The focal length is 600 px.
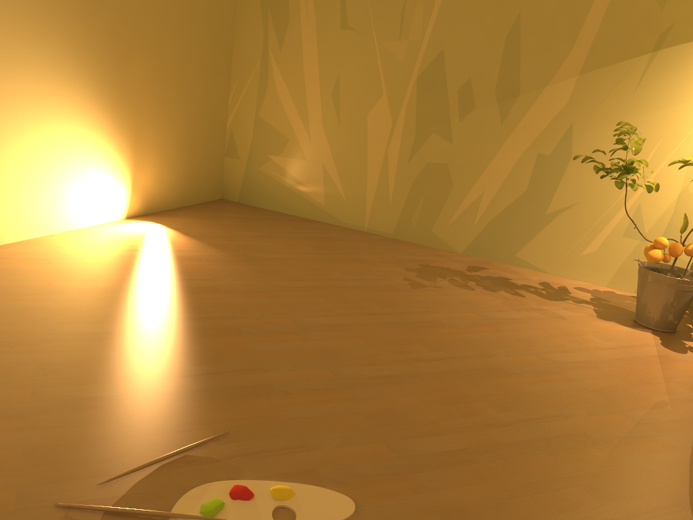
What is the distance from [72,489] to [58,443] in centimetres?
16

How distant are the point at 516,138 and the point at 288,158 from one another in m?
1.36

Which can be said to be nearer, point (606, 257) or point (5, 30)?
point (5, 30)

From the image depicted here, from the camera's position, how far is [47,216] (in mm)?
2678

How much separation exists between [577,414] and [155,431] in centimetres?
118

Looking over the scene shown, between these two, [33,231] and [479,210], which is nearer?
[33,231]

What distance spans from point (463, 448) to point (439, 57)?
2333 millimetres

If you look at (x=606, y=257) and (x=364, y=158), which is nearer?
(x=606, y=257)

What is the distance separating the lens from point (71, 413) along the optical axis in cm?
143

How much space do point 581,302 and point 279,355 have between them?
1635mm

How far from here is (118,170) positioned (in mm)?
3023

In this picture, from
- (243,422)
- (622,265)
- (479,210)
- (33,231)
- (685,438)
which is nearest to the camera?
(243,422)

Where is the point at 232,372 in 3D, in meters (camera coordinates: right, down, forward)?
(-0.33, 0.32, 1.72)

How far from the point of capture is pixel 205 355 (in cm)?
180

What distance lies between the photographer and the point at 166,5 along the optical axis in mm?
3063

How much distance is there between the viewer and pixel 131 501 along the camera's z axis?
1174 mm

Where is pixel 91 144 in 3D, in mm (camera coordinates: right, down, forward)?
(-1198, -541, 2815)

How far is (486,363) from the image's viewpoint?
6.64ft

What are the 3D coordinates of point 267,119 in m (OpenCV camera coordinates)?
(-0.49, -0.87, 3.70)

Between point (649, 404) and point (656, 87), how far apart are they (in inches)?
67.0

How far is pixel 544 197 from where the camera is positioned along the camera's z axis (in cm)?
318

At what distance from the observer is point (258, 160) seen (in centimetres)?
378

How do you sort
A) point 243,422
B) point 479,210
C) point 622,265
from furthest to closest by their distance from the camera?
1. point 479,210
2. point 622,265
3. point 243,422
